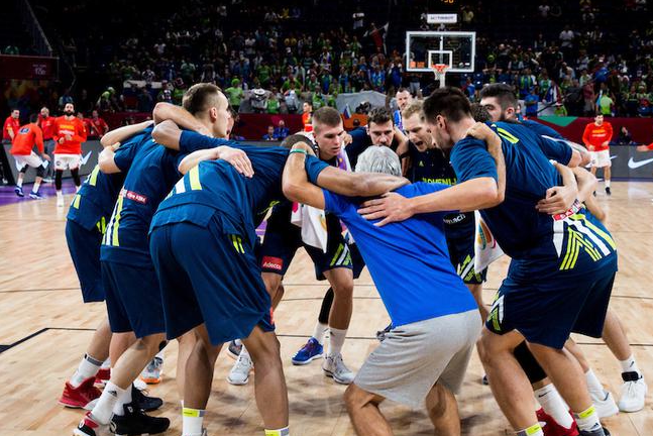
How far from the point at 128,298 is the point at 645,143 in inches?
926

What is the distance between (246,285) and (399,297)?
75 cm

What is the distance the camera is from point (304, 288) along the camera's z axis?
9.65m

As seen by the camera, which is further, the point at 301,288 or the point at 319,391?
the point at 301,288

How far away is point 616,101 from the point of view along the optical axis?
26.8 metres

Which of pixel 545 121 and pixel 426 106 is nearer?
pixel 426 106

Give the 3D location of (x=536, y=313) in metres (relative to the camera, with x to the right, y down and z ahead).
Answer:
(1.06, 0.48, 4.27)

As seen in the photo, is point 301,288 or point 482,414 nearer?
point 482,414

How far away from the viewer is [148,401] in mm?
5421

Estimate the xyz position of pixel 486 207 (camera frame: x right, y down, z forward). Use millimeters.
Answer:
(759, -50, 3989)

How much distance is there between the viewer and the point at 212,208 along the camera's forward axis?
13.1 ft

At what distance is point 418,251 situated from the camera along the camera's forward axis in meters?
3.79

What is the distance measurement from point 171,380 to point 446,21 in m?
19.5

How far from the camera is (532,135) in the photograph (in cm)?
458

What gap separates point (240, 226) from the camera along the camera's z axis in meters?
4.07

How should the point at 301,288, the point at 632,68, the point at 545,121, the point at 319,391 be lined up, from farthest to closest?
the point at 632,68 → the point at 545,121 → the point at 301,288 → the point at 319,391

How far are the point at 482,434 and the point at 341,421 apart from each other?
2.79 ft

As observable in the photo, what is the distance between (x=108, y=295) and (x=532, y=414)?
2.37 m

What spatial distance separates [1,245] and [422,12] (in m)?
23.8

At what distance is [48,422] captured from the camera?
5.13m

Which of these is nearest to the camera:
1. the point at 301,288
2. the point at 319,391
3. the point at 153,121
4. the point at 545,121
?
the point at 153,121

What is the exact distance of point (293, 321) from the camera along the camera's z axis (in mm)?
7848

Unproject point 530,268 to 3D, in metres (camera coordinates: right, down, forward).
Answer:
(1.05, 0.26, 4.35)
